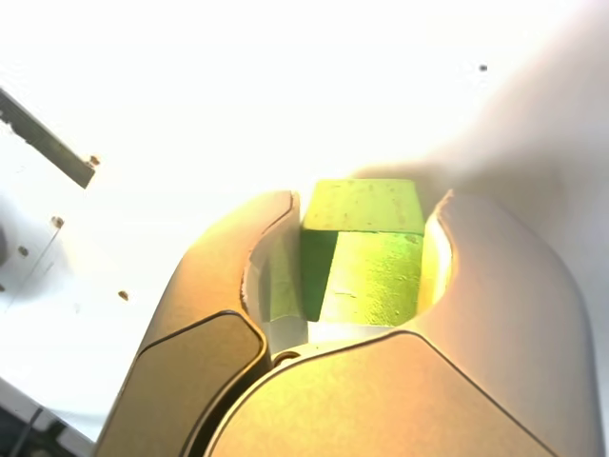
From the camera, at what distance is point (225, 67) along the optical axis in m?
0.177

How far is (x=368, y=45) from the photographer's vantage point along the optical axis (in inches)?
6.29

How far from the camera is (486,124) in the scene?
0.539 ft

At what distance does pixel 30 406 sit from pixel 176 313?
435 mm

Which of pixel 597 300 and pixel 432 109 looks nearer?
pixel 432 109

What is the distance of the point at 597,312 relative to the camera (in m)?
0.195

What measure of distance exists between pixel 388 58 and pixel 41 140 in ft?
0.673

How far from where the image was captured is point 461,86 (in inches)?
6.27

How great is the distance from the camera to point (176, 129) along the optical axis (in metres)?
0.198

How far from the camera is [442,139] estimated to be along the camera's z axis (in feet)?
0.562

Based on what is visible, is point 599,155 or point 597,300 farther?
point 597,300

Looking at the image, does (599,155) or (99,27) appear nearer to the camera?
(599,155)

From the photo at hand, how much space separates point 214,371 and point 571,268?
7.71 inches

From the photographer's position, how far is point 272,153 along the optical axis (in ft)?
0.634

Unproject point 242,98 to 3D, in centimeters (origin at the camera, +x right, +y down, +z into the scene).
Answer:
(-2.9, -6.4, 18.3)

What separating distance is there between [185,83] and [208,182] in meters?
0.053

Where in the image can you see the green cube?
(376, 275)

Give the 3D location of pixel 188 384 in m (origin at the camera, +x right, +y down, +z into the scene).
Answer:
(-0.019, 0.026, 0.062)
